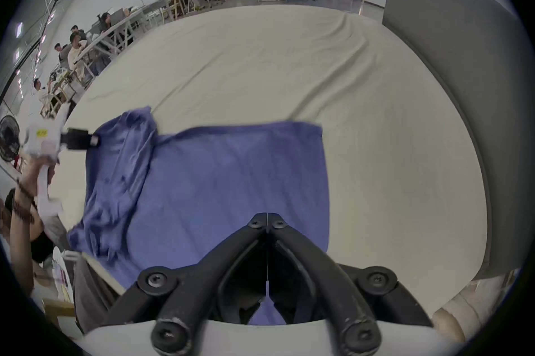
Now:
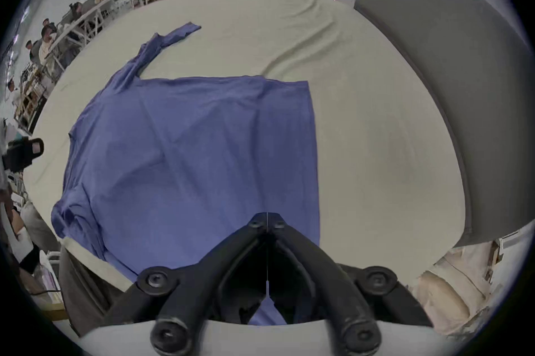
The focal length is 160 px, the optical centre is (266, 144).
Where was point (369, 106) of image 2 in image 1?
[404, 145]
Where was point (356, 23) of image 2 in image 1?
[388, 43]
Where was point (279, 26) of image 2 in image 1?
[312, 51]
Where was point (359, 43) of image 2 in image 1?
[393, 67]
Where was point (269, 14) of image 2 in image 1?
[300, 35]
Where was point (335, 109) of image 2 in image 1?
[370, 151]
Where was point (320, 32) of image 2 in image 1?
[354, 57]
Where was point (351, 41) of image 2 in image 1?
[385, 66]
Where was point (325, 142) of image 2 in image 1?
[357, 189]
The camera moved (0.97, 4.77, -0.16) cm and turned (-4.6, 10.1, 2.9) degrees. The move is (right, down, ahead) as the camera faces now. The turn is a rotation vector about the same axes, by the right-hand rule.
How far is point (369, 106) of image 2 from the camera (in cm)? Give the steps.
Same point in image 1: (404, 145)
Lens distortion: too large to triangulate
Depth ≈ 27.9 cm
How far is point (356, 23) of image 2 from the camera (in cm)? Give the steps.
Same point in image 1: (388, 43)
Lens distortion: too large to triangulate
Depth ≈ 51.9 cm
